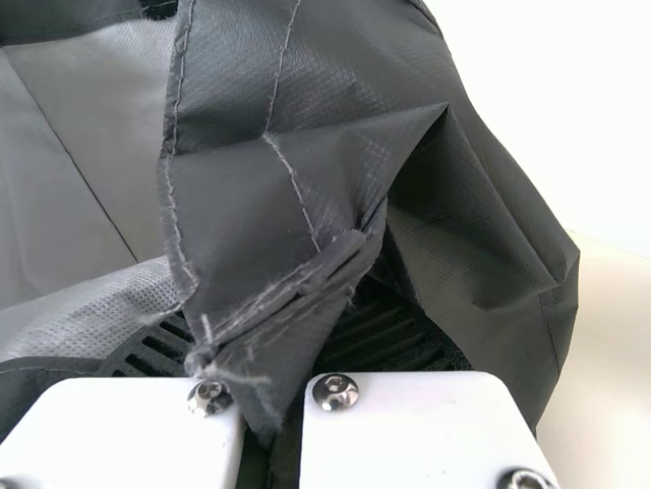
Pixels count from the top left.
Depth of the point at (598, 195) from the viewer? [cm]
Roughly 34.9cm.

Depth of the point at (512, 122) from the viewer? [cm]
Roughly 36.0cm.

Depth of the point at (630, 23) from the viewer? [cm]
Roughly 24.1cm.

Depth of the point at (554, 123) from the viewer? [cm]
Roughly 32.9cm.

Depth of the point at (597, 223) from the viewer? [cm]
Roughly 37.3cm.

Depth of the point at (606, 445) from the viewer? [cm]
Roughly 29.2cm.

